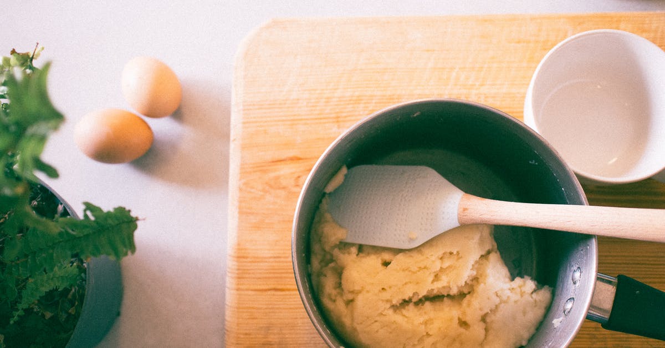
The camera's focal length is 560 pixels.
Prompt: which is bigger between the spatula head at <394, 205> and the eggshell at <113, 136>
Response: the spatula head

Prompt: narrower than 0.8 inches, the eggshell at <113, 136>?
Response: nope

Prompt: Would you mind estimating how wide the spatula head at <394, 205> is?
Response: about 2.0 inches

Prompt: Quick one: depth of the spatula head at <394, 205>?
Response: about 13.7 inches

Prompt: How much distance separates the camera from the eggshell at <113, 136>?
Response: about 15.7 inches

